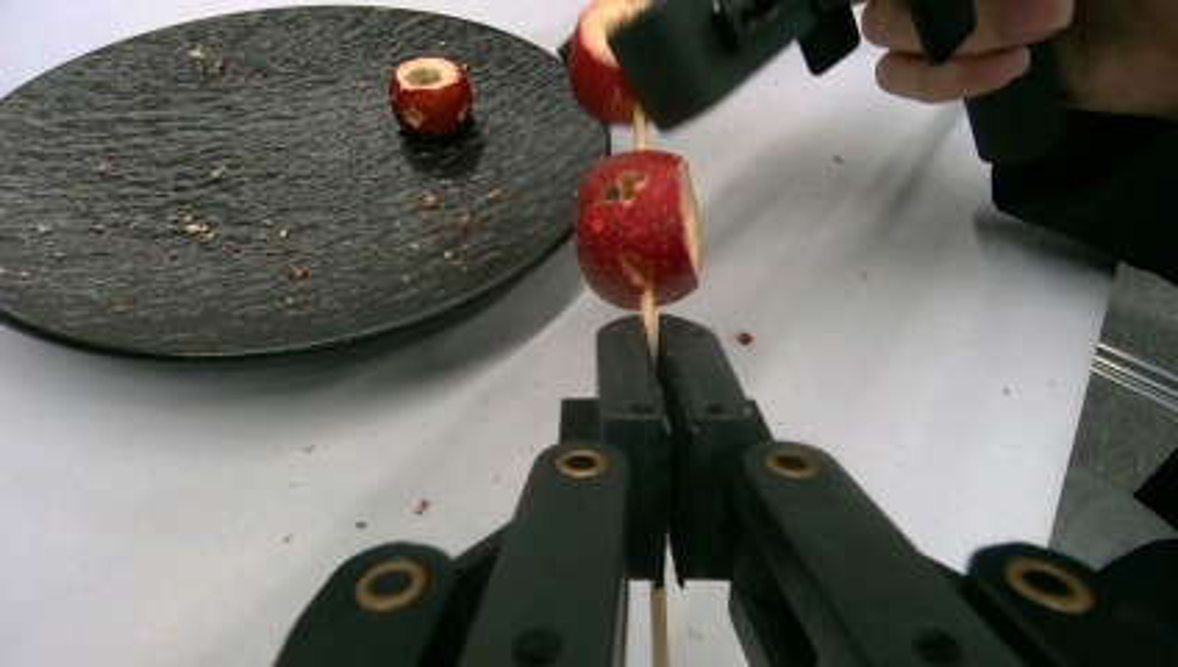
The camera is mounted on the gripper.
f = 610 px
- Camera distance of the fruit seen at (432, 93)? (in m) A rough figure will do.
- 0.22 m.
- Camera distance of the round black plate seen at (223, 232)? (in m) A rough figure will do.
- 0.19 m.
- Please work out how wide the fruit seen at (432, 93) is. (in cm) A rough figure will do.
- Best guess: 3 cm.
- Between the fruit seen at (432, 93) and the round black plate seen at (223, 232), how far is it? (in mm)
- It comes to 87 mm.
